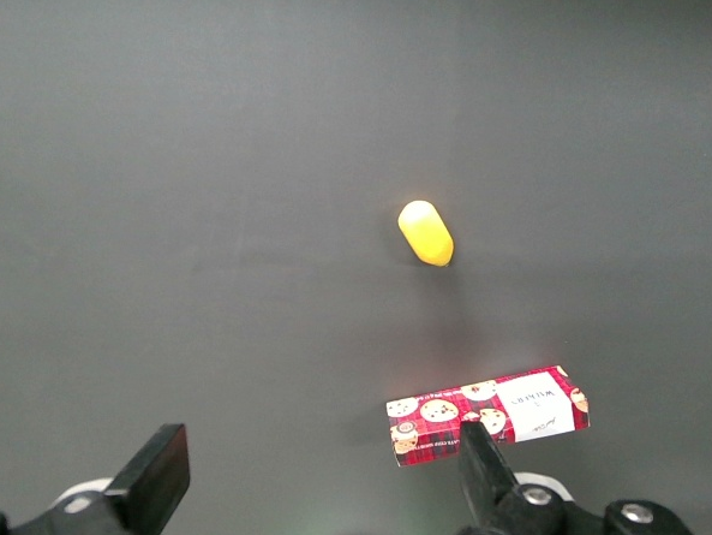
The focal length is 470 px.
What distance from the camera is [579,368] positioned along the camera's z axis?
2.036 feet

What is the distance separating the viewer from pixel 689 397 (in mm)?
624

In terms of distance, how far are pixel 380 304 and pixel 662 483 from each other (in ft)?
1.58

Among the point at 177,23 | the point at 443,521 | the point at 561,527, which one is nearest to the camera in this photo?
the point at 561,527

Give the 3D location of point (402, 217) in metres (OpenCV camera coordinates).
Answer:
(0.054, -0.059, 0.543)

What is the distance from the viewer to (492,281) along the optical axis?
59.4cm

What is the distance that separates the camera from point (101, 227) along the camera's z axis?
57.8cm

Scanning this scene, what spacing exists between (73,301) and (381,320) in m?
0.40

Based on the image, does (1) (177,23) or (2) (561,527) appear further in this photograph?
(1) (177,23)

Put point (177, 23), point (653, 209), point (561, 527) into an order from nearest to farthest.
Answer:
point (561, 527) < point (177, 23) < point (653, 209)

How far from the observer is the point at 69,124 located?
21.74 inches

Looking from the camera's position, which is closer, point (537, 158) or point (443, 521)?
point (537, 158)

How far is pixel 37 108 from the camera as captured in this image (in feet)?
1.80

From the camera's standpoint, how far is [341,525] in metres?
0.67

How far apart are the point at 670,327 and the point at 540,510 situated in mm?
638

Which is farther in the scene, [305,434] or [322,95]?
[305,434]

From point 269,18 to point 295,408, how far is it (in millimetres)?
483

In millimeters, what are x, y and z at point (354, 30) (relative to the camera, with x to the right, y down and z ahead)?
(-1, -267, 527)

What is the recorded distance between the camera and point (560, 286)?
0.59m

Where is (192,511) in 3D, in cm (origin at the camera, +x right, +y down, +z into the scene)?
(-24.4, 36.4, 68.4)

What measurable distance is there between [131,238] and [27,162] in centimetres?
15.0

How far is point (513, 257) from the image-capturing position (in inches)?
23.14

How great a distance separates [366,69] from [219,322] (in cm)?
36.1
